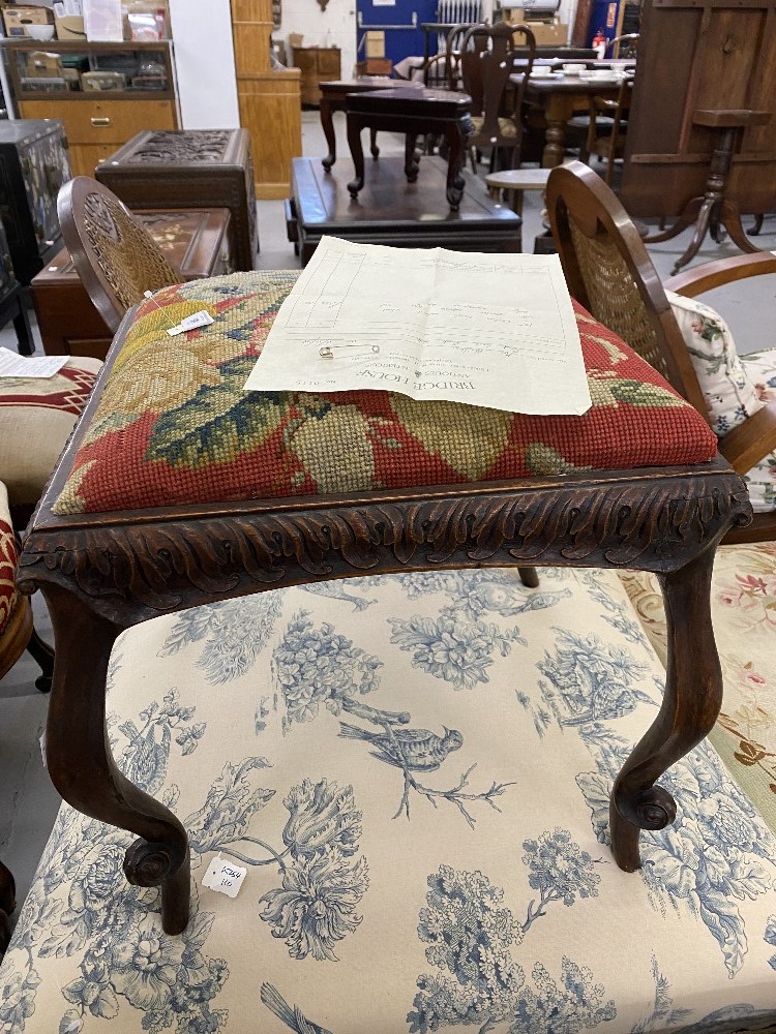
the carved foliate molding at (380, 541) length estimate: 471 mm
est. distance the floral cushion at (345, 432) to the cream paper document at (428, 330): 125 mm
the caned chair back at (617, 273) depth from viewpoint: 1187 mm
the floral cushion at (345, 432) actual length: 402 mm
